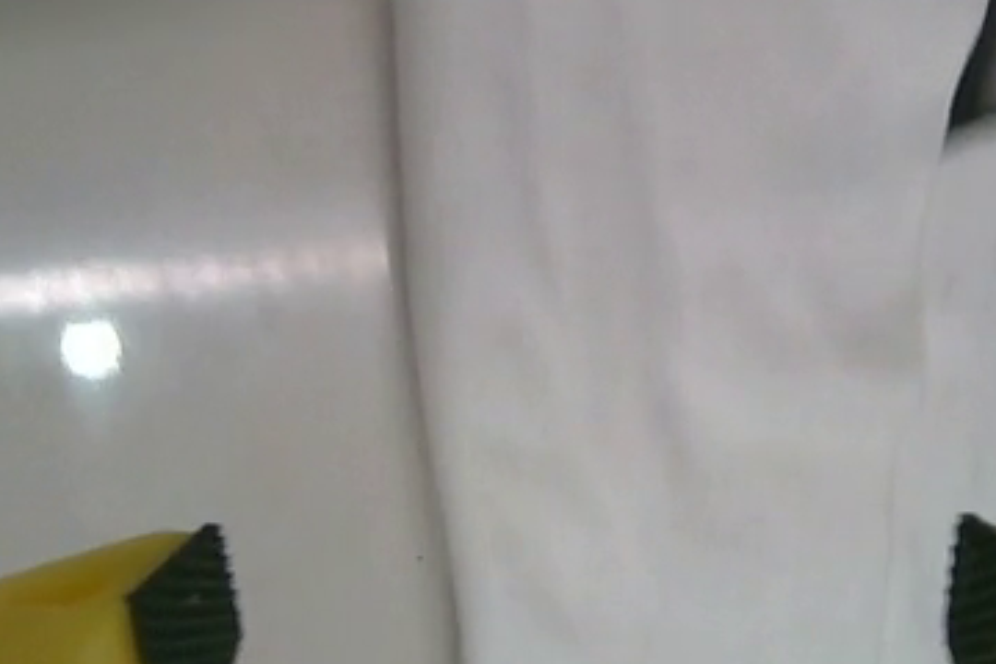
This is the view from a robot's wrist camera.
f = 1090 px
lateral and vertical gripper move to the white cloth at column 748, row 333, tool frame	Right: 3 cm, down: 4 cm
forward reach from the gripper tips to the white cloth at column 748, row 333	10 cm
